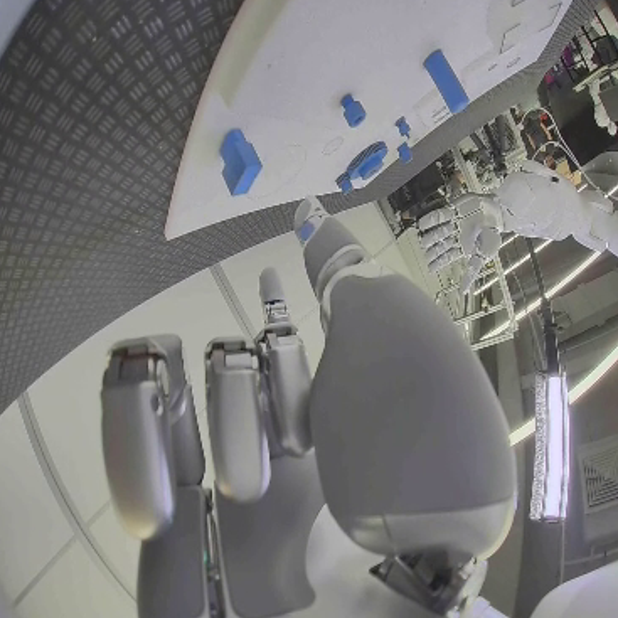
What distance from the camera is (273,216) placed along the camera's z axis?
0.310 m

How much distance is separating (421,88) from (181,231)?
0.253 meters

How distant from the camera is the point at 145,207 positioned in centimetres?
12.9

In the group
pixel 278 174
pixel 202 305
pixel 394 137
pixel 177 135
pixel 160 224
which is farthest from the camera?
pixel 202 305

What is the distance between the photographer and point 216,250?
281 millimetres

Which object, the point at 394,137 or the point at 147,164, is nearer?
the point at 147,164

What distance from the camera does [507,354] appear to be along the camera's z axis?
7.566ft

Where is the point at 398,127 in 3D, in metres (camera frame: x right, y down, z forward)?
(0.103, -0.177, 0.228)

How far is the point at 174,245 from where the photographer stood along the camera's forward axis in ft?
0.646

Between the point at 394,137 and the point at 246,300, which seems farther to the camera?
the point at 246,300

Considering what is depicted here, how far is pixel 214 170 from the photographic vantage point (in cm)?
14.0

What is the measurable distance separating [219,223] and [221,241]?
0.157 ft

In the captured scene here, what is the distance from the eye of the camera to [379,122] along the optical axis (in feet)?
0.686

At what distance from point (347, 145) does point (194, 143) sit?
0.176 m

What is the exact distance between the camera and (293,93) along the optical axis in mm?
103

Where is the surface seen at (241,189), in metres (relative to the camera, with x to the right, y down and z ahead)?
(-0.041, -0.057, 0.128)

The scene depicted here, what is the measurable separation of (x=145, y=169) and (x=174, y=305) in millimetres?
832

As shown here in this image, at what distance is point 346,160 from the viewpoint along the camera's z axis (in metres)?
0.266

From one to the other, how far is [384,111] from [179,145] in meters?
0.192

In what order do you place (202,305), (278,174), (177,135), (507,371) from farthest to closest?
(507,371)
(202,305)
(278,174)
(177,135)

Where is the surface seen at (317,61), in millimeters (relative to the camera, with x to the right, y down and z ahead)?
(2, -100, 89)

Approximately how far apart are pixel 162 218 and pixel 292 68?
0.127m

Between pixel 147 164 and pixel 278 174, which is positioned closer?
pixel 147 164
